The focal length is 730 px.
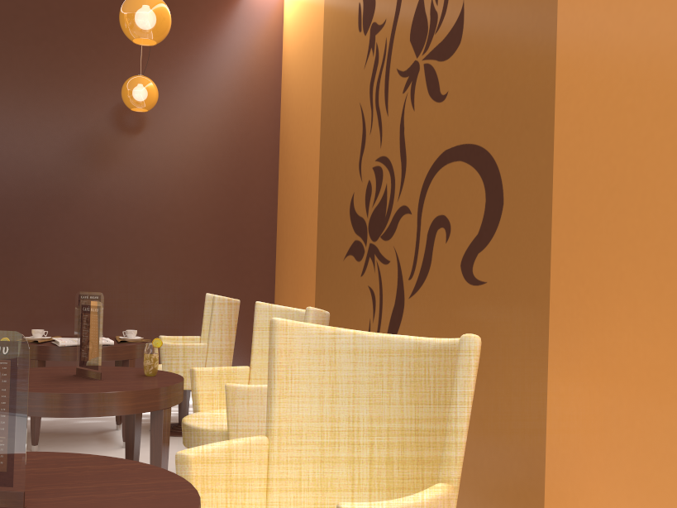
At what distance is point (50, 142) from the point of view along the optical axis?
6268 mm

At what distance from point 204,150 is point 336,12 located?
2100 millimetres

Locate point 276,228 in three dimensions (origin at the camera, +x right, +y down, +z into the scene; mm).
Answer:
(-585, -237, 6893)

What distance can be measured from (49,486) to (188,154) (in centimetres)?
540

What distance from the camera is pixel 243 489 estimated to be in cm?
202

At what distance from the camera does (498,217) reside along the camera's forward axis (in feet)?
9.19

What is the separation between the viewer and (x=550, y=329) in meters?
2.43

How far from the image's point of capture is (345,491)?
2.07 meters

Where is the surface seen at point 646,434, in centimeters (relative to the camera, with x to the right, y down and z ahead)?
(82, 48, 197)

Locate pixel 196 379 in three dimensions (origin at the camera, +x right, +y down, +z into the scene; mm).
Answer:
(-714, 628, 3642)

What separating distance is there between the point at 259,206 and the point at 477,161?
13.4 ft

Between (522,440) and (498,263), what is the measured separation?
0.66m

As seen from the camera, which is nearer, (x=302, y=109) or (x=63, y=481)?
(x=63, y=481)

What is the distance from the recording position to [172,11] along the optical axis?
6.67m

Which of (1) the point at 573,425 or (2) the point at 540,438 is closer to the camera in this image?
(1) the point at 573,425

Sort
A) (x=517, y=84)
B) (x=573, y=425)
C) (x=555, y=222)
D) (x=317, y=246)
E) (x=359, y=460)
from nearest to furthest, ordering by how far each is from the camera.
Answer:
(x=359, y=460) < (x=573, y=425) < (x=555, y=222) < (x=517, y=84) < (x=317, y=246)

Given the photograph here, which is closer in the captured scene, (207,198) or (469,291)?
(469,291)

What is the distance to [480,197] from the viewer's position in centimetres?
295

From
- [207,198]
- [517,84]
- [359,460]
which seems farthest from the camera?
[207,198]

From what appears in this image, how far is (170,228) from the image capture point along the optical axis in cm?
660

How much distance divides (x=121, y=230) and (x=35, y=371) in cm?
331

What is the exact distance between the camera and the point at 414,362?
6.58 ft

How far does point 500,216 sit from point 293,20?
432 centimetres
